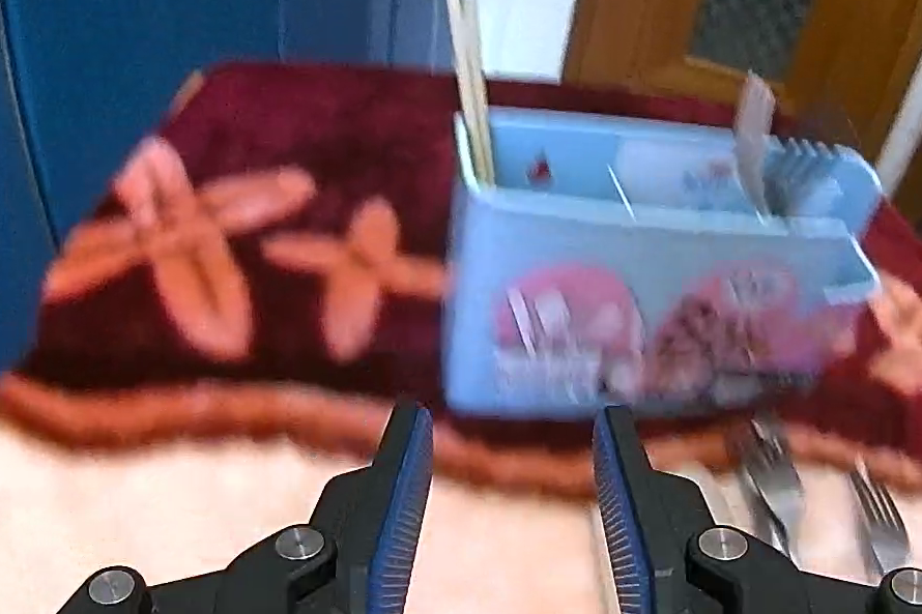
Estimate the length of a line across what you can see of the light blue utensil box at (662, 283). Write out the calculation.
Real span ≈ 12.5 cm
Edges: (656, 414), (670, 123)
Apparent span = √((670 - 656)² + (414 - 123)²) = 291 px
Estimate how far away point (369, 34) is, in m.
1.176
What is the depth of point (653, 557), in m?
0.076
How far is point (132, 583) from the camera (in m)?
0.065
